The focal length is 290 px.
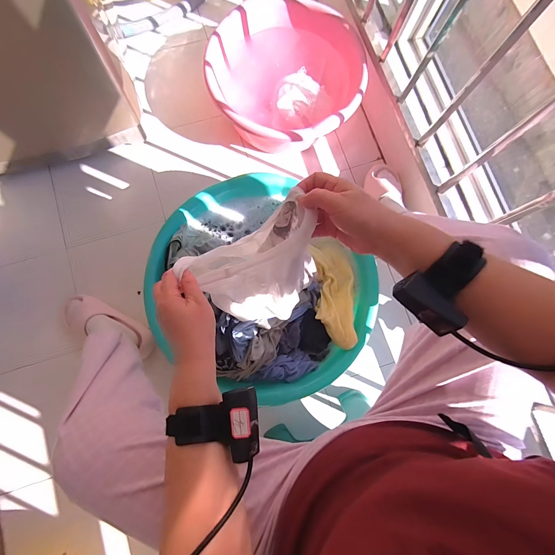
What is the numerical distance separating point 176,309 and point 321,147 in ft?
2.677

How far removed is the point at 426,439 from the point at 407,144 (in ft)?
2.336

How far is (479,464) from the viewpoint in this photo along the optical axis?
256mm

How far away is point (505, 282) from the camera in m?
0.300

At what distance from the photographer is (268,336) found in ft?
2.055

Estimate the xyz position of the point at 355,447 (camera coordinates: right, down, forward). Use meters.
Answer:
(0.100, 0.220, 0.381)

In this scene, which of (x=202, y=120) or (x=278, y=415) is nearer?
(x=278, y=415)

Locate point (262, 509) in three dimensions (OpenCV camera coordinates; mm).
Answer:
(-21, 317, 393)

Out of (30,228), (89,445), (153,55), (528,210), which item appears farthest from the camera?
(153,55)

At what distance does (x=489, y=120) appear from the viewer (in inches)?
41.43

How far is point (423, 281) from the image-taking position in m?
0.304

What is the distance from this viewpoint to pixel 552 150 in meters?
0.981

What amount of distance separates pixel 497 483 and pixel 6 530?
1073 mm

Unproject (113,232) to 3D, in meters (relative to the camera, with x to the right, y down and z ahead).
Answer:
(-0.497, -0.134, 0.868)

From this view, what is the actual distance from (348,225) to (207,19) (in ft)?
3.698

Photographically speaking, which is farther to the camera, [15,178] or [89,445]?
[15,178]

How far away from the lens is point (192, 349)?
32.7 cm

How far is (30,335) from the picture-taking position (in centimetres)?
78.7

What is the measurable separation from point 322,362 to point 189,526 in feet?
1.496

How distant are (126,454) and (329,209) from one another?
0.400 m

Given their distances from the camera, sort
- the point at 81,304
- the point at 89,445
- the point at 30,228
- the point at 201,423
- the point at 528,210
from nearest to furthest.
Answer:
1. the point at 201,423
2. the point at 89,445
3. the point at 528,210
4. the point at 81,304
5. the point at 30,228

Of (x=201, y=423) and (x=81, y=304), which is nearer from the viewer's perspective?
(x=201, y=423)

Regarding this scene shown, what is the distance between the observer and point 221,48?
83.9cm
